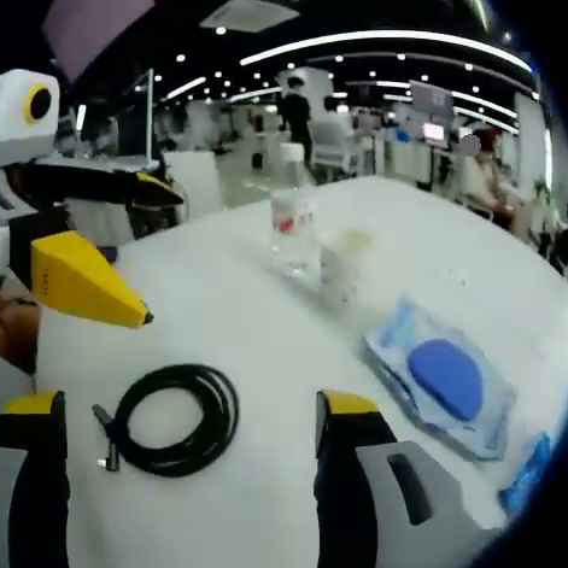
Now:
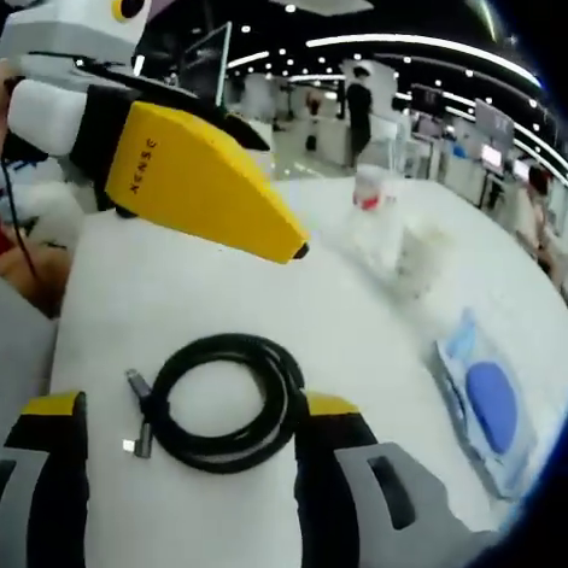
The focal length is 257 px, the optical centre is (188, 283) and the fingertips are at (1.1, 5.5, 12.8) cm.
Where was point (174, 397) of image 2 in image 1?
[132, 422]
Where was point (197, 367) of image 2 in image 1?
[147, 396]
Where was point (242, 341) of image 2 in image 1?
[181, 370]
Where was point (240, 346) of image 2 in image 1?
[180, 375]
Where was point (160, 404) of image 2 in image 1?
[122, 429]
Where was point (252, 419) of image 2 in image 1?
[195, 428]
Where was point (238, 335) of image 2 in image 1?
[178, 366]
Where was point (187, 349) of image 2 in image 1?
[139, 383]
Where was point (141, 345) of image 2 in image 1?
[104, 385]
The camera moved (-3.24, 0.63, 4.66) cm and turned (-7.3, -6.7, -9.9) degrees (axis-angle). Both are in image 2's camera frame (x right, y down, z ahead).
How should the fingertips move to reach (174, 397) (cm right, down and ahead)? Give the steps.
In image 1: (132, 422)
Lens distortion: too large to triangulate
Depth ≈ 16.9 cm
Right of the camera ≈ -1.0 cm
Down from the camera ≈ 8.1 cm
From the fingertips = (right, down, depth) - fingertips = (-1.0, 8.1, 16.9) - (1.1, 5.5, 12.8) = (-2.1, 2.6, 4.1) cm
Between the fingers? no
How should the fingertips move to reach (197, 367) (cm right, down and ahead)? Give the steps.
In image 1: (147, 396)
Lens distortion: too large to triangulate
Depth ≈ 18.7 cm
Right of the camera ≈ 0.7 cm
Down from the camera ≈ 6.4 cm
From the fingertips = (right, down, depth) - fingertips = (0.7, 6.4, 18.7) - (1.1, 5.5, 12.8) = (-0.4, 0.9, 5.9) cm
Between the fingers? no
